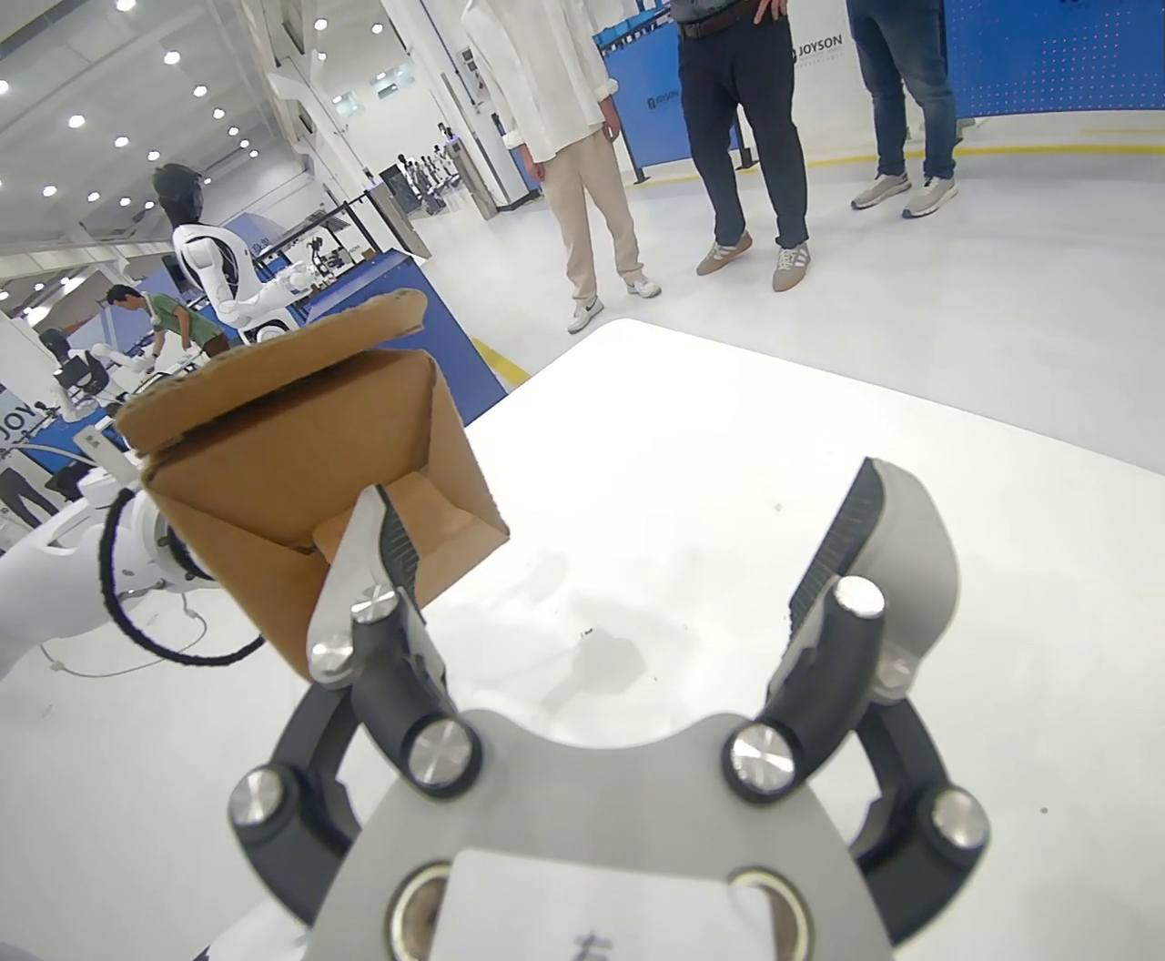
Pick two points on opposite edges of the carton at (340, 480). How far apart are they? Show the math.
Real size ≈ 8.6 cm
Opposite edges: (193, 552), (461, 422)
Size in pixels = √((461 - 193)² + (552 - 422)²) = 298 px
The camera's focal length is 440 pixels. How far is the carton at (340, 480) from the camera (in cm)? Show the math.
Distance from the camera = focal length × real size / size in pixels = 440 × 8.6 / 298 = 12.7 cm
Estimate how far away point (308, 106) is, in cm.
502.8
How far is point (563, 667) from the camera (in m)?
0.376
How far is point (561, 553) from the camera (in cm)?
46.8
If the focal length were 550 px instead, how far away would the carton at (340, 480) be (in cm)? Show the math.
Distance from the camera = focal length × real size / size in pixels = 550 × 8.6 / 298 = 15.9 cm
